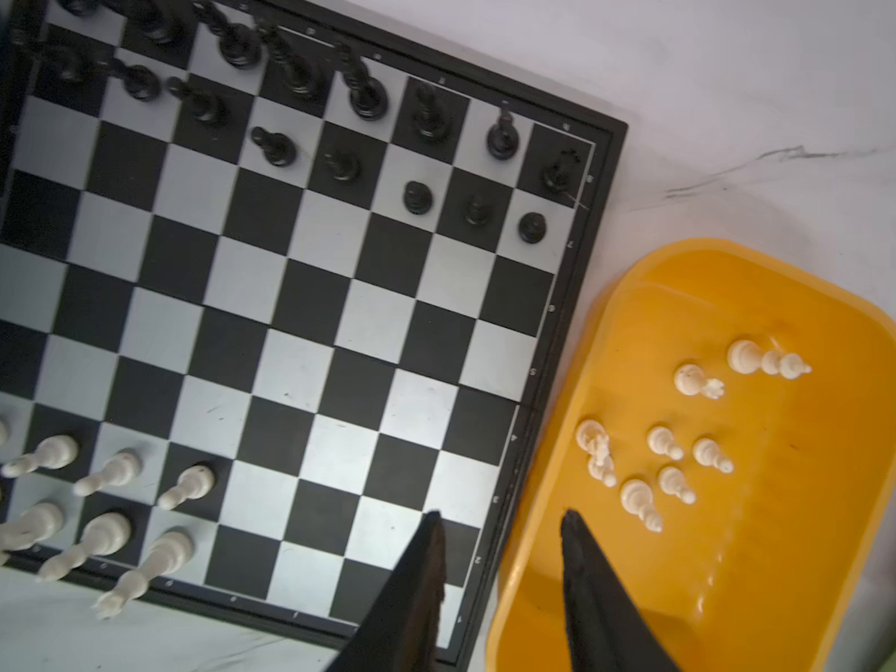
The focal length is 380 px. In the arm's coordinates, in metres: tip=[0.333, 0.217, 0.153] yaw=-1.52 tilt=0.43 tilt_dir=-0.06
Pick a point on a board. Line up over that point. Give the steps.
Board: pixel (301, 292)
Going straight down, the gripper lands at: (485, 405)
Error right in the image ~ -0.100 m
Error up in the image ~ 0.059 m
Image right, in the arm's axes = (cos(yaw), sin(yaw)) = (cos(-1.52), sin(-1.52)) = (0.051, -0.999)
Image up, in the arm's axes = (-sin(yaw), cos(yaw)) = (0.999, 0.051)
Move = error right * image right + error up * image up = -0.100 * (0.051, -0.999) + 0.059 * (0.999, 0.051) = (0.054, 0.103) m
New position = tip + move = (0.333, 0.217) + (0.054, 0.103) = (0.387, 0.320) m
Length of the move = sqrt(0.054**2 + 0.103**2) = 0.116 m
Already lined up (within 0.02 m)? 0.116 >= 0.02, so no
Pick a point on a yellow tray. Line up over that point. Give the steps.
Yellow tray: pixel (791, 524)
Going straight down, the gripper lands at: (485, 405)
Error right in the image ~ 0.176 m
Error up in the image ~ -0.065 m
Image right, in the arm's axes = (cos(yaw), sin(yaw)) = (cos(-1.52), sin(-1.52)) = (0.051, -0.999)
Image up, in the arm's axes = (-sin(yaw), cos(yaw)) = (0.999, 0.051)
Move = error right * image right + error up * image up = 0.176 * (0.051, -0.999) + (-0.065) * (0.999, 0.051) = (-0.056, -0.179) m
New position = tip + move = (0.333, 0.217) + (-0.056, -0.179) = (0.277, 0.038) m
Length of the move = sqrt((-0.056)**2 + (-0.179)**2) = 0.188 m
Already lined up (within 0.02 m)? 0.188 >= 0.02, so no
